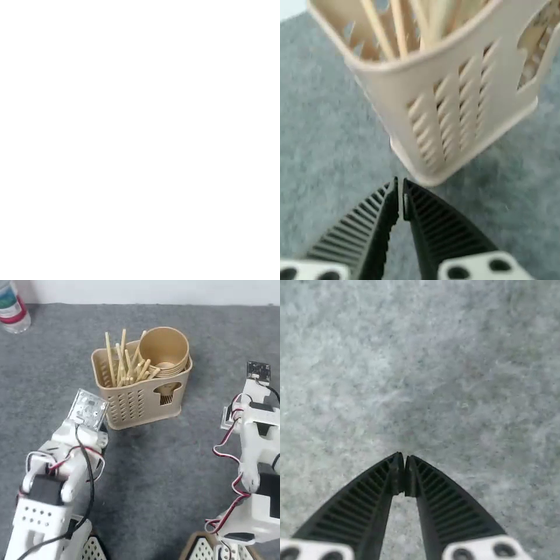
Does the camera see the spot at pixel (301,227) from a shorter distance than the spot at pixel (306,266)?

no

Camera distance of the spot at pixel (508,183)? No need to be exact.

21 centimeters

In this picture, how far from the camera is the spot at pixel (321,170)? No need to be exact.

24 centimeters

Compare the depth of the spot at pixel (490,156) and the spot at pixel (304,36). Which is farther?

the spot at pixel (304,36)

